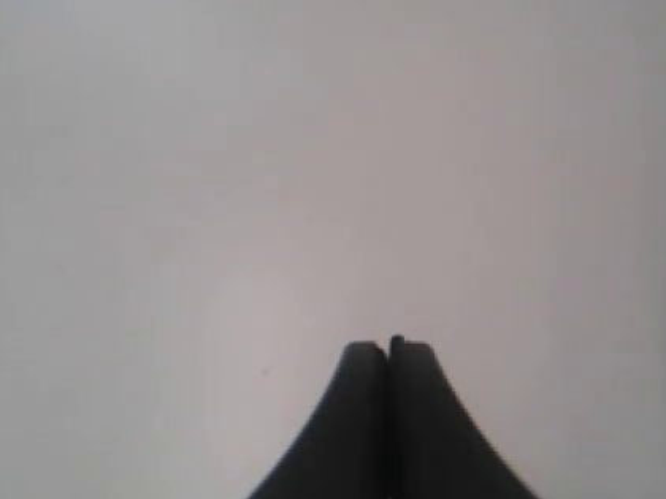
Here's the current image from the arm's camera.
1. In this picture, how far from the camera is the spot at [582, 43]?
roughly 36.2 cm
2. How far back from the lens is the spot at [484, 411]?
roughly 32.9 cm
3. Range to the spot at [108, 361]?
roughly 37.0 cm
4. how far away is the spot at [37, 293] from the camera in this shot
roughly 38.7 cm
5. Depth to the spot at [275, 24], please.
roughly 40.0 cm
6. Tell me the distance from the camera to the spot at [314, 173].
roughly 37.3 cm
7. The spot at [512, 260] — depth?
roughly 34.3 cm
